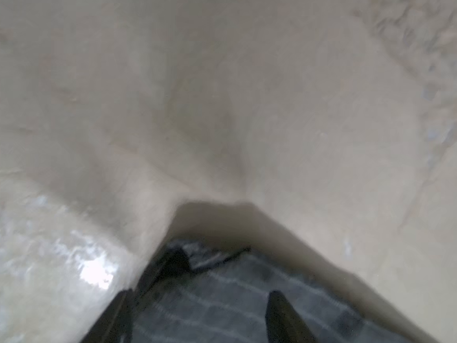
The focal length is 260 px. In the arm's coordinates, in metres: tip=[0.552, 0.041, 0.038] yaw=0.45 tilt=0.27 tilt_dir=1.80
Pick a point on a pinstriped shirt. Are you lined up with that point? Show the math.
Pinstriped shirt: at (205, 335)
Spot straight below the gripper: (195, 275)
Error right in the picture: about 0.004 m
Error up in the picture: about -0.030 m
Picture right, in the arm's axes = (cos(yaw), sin(yaw)) = (cos(0.45), sin(0.45)) = (0.900, 0.435)
Picture up, in the arm's axes = (-sin(yaw), cos(yaw)) = (-0.435, 0.900)
Move = error right * picture right + error up * picture up = 0.004 * (0.900, 0.435) + (-0.030) * (-0.435, 0.900) = (0.017, -0.025) m
Goal = tip + move = (0.552, 0.041) + (0.017, -0.025) = (0.569, 0.016) m
Distance to move = sqrt(0.017^2 + (-0.025)^2) = 0.030 m
Lined up (within 0.02 m)? 0.030 >= 0.02, so no
